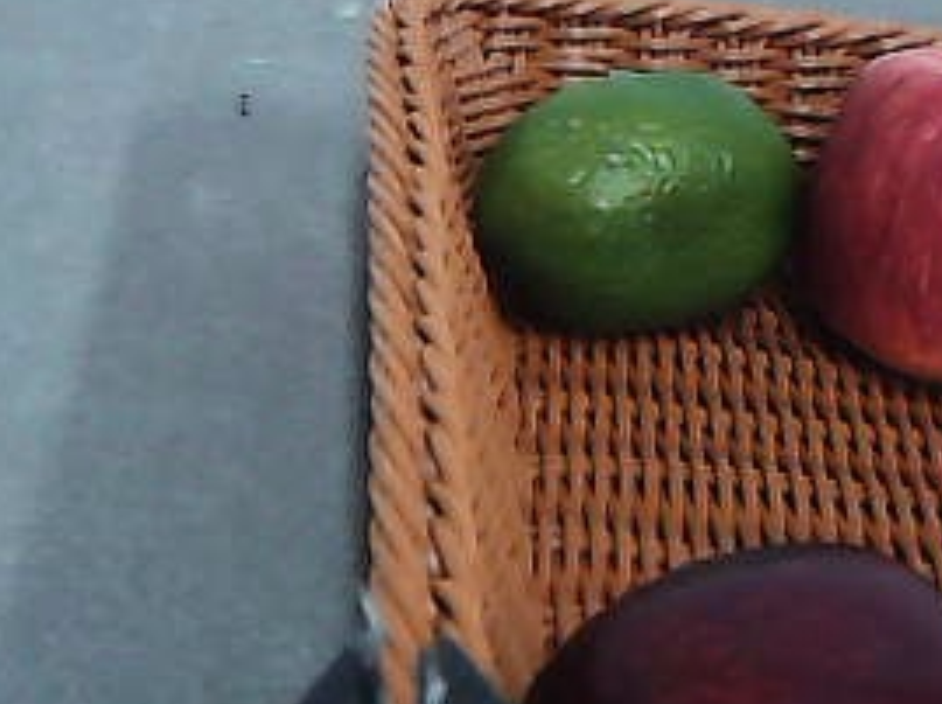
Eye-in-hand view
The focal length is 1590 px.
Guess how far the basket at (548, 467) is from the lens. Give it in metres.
approximately 0.320 metres

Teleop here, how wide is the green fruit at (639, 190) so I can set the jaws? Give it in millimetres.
approximately 71 millimetres

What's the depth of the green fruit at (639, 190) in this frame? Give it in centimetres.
approximately 33.4 centimetres

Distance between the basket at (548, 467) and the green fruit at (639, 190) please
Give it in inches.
approximately 2.4 inches

